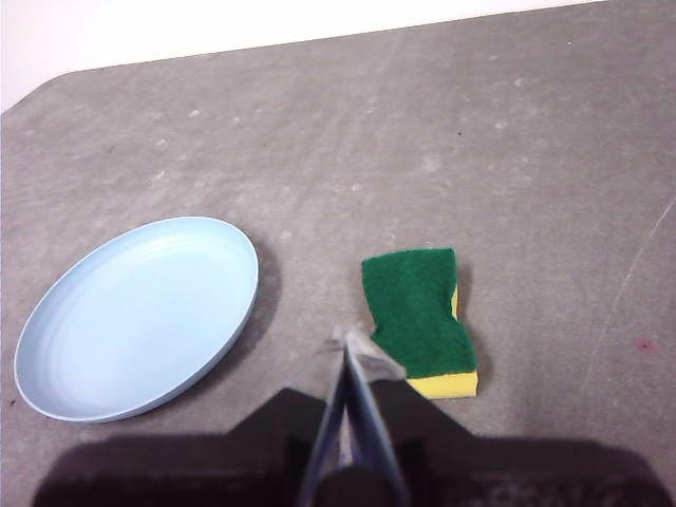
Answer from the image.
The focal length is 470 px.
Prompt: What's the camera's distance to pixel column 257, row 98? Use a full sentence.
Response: From where the picture was taken, pixel column 257, row 98 is about 0.653 meters away.

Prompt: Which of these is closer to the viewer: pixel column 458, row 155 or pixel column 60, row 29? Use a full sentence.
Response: Between pixel column 458, row 155 and pixel column 60, row 29, the lens is nearest to pixel column 458, row 155.

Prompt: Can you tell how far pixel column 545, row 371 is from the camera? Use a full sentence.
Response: The distance between the lens and pixel column 545, row 371 is 0.294 meters.

